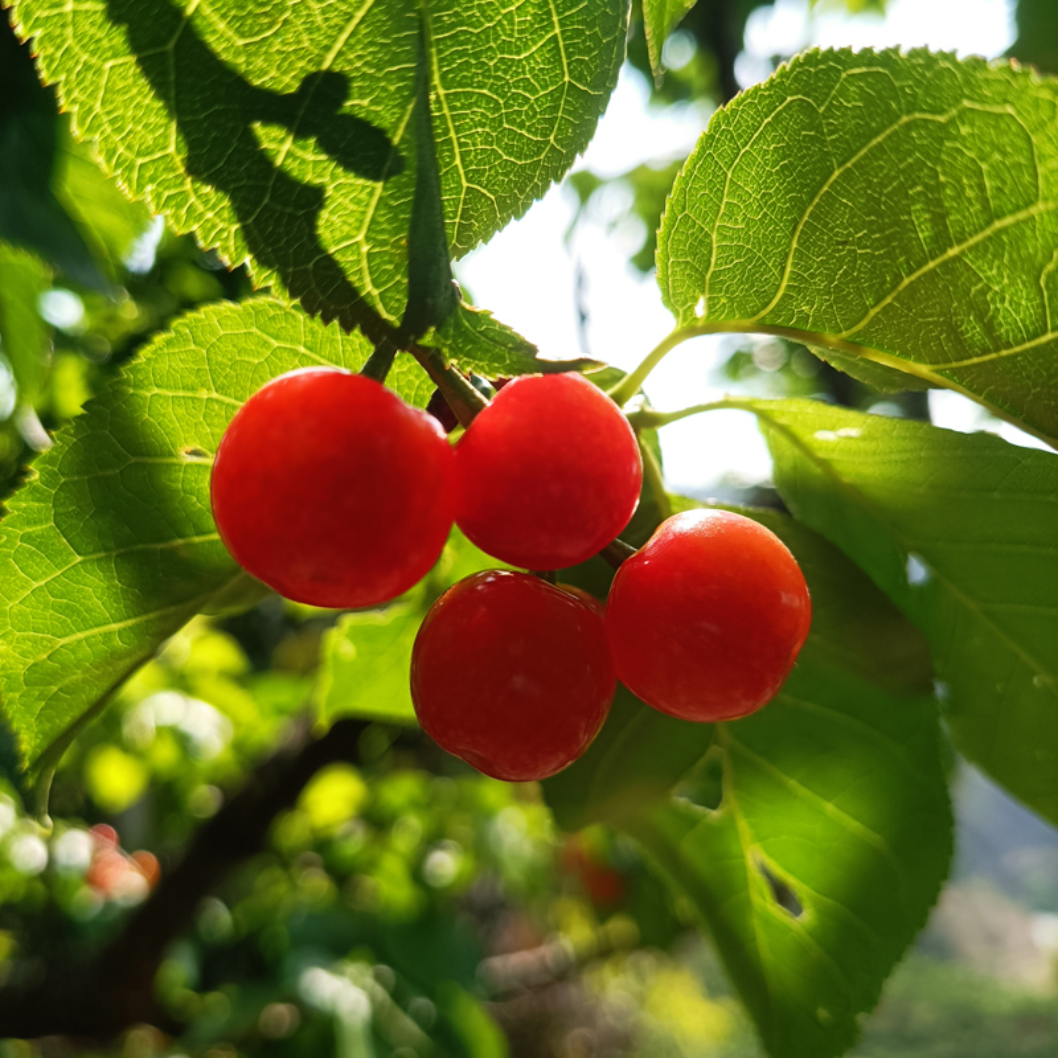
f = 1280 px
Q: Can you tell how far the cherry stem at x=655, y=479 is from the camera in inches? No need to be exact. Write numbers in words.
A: five inches
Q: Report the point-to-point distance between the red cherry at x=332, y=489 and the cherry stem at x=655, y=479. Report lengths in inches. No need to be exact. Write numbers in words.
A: two inches
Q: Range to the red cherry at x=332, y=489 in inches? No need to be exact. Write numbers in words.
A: three inches
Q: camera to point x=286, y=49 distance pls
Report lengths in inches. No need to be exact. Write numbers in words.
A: four inches
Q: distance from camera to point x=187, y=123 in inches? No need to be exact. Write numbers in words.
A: four inches
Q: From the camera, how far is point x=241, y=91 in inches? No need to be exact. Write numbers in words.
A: four inches
